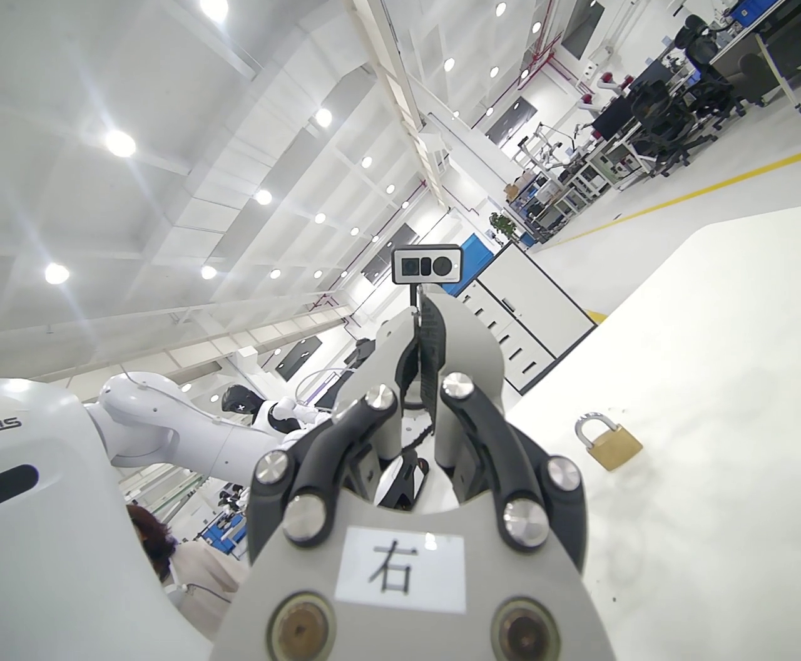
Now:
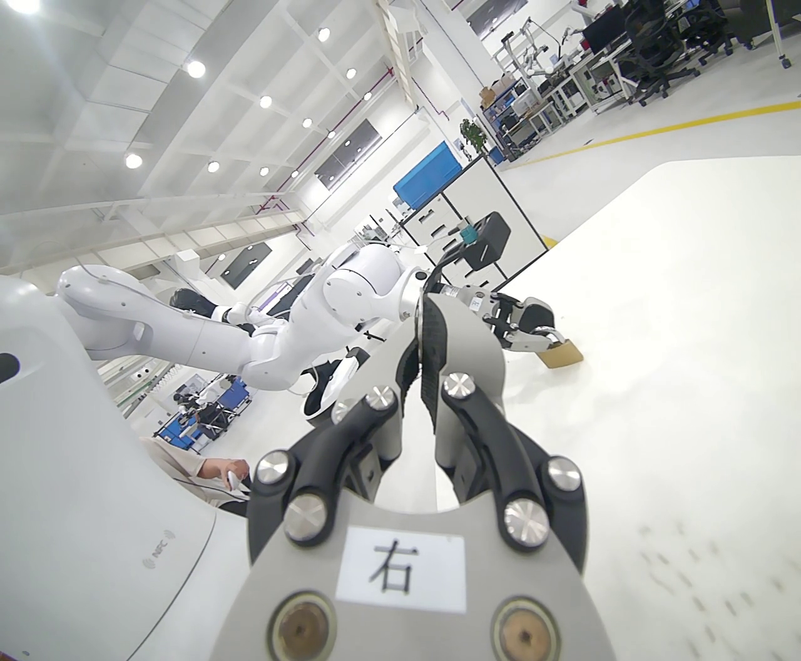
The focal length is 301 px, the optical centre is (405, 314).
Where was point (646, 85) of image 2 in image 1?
[665, 158]
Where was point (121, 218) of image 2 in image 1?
[193, 321]
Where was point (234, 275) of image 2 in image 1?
[287, 368]
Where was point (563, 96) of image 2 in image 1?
[584, 181]
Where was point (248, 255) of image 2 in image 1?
[301, 348]
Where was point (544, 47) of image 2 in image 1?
[558, 144]
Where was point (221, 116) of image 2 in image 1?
[281, 233]
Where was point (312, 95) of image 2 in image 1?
[357, 209]
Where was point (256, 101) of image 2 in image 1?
[312, 218]
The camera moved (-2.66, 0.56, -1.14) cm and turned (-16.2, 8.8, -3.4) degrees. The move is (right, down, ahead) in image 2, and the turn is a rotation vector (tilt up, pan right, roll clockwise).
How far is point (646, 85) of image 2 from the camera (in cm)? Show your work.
Match in image 1: (665, 158)
Lens distortion: too large to triangulate
Estimated depth ≈ 305.8 cm
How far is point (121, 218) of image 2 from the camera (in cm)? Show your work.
Match in image 1: (193, 321)
Lens distortion: too large to triangulate
Estimated depth ≈ 367.4 cm
